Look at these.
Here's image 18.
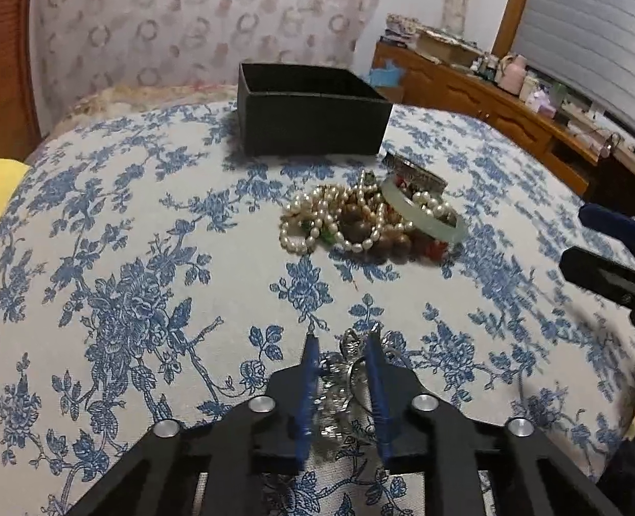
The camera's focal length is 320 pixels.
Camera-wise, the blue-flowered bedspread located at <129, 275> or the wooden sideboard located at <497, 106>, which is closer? The blue-flowered bedspread.
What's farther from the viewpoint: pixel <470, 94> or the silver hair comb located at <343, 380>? Pixel <470, 94>.
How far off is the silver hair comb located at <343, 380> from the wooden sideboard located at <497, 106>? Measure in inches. 63.5 inches.
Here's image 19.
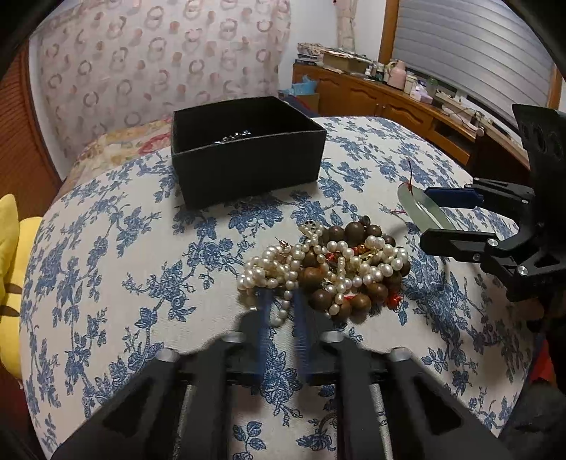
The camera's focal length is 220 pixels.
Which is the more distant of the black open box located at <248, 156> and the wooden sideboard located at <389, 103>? The wooden sideboard.
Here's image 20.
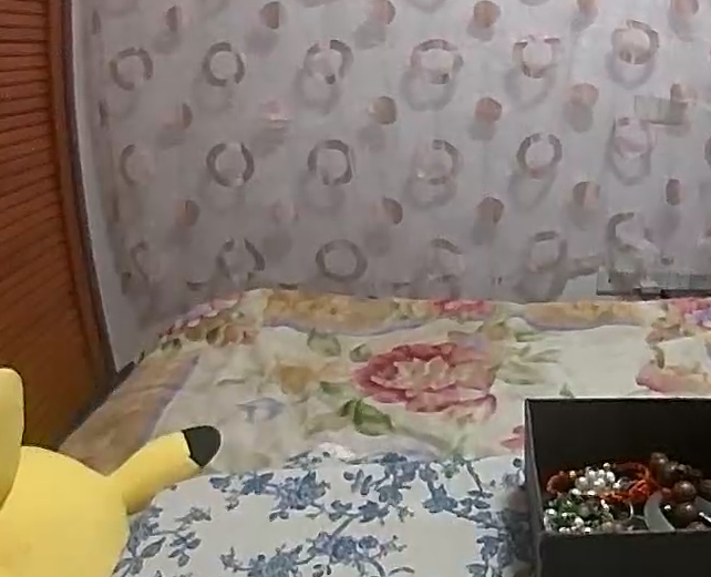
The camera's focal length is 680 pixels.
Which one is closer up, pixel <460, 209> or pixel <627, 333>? Pixel <627, 333>.
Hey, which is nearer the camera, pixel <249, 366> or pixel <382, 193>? Pixel <249, 366>.
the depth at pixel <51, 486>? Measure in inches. 23.4 inches.
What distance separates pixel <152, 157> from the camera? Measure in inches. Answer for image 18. 9.5 inches.
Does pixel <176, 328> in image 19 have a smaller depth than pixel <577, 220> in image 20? Yes.
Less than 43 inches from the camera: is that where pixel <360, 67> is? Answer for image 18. No.
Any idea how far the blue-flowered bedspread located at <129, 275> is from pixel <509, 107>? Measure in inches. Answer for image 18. 63.2 inches.
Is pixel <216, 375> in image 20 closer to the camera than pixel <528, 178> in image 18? No.
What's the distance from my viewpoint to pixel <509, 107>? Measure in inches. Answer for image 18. 46.0 inches.
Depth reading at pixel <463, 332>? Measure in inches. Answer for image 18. 6.3 inches.
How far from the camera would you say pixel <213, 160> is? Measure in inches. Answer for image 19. 5.8 inches.
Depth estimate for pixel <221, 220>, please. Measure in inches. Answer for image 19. 6.7 inches.
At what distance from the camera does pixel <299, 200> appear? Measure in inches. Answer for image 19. 7.5 inches.
